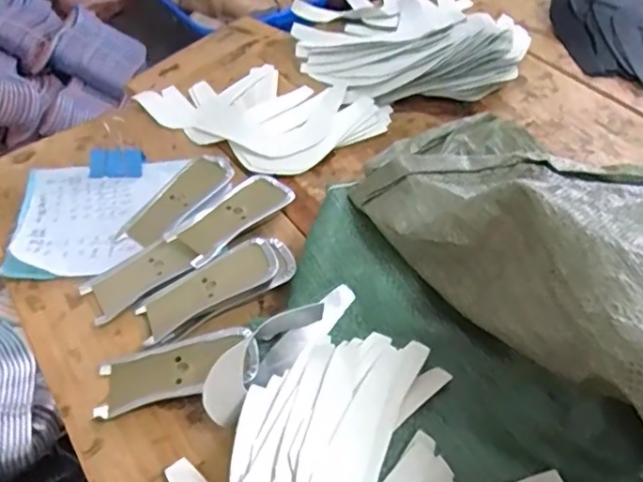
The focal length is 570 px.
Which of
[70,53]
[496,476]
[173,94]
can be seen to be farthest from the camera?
[70,53]

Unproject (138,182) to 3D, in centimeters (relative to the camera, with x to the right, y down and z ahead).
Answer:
(-17.8, -5.7, 55.6)

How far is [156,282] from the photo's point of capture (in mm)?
463

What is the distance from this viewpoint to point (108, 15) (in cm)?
217.4

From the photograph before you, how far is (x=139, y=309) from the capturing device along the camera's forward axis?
0.456 meters

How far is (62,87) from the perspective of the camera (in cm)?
161.1

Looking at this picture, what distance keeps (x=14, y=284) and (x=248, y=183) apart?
21.5 cm

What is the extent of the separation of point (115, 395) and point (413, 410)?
21.1cm

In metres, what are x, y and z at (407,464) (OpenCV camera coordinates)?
(0.055, 0.142, 0.363)

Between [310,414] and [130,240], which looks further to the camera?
[130,240]

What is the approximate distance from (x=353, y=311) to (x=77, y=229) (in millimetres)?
268

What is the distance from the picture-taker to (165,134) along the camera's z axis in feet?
2.024

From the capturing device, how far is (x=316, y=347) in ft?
1.357

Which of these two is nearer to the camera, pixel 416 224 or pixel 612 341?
pixel 612 341

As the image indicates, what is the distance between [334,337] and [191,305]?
0.114 m

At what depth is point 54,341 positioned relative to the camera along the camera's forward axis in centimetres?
44.6

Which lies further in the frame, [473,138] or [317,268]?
[473,138]

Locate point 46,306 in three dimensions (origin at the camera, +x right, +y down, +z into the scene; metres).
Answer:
(-0.225, 0.053, 0.469)

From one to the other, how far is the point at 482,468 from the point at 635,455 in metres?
0.089

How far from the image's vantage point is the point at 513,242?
37.1 cm

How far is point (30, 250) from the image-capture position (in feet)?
1.653

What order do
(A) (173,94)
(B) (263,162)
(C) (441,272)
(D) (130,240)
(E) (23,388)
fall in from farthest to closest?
1. (E) (23,388)
2. (A) (173,94)
3. (B) (263,162)
4. (D) (130,240)
5. (C) (441,272)

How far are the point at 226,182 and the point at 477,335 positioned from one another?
26.1 cm
